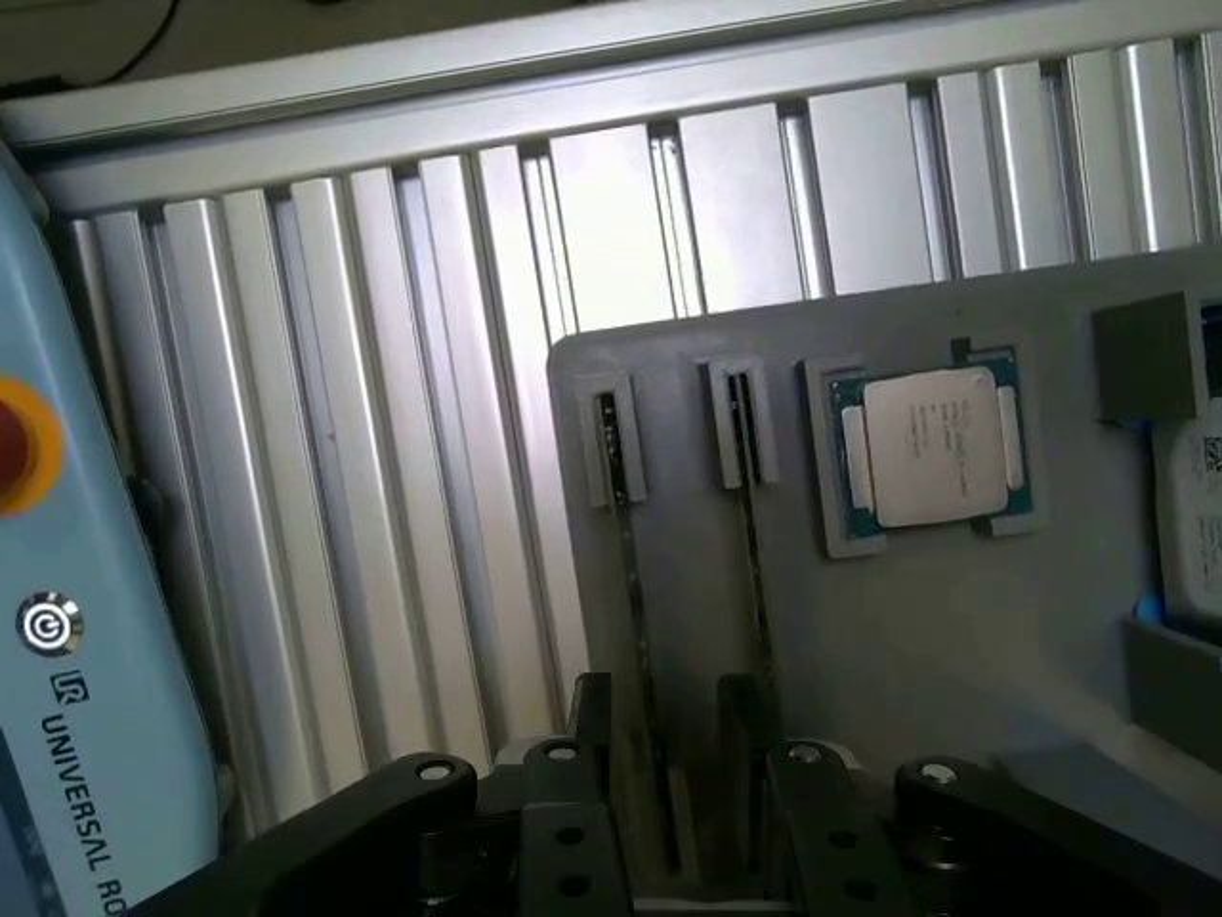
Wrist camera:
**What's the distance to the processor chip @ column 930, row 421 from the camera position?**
211 mm, roughly.

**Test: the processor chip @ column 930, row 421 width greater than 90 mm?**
No.

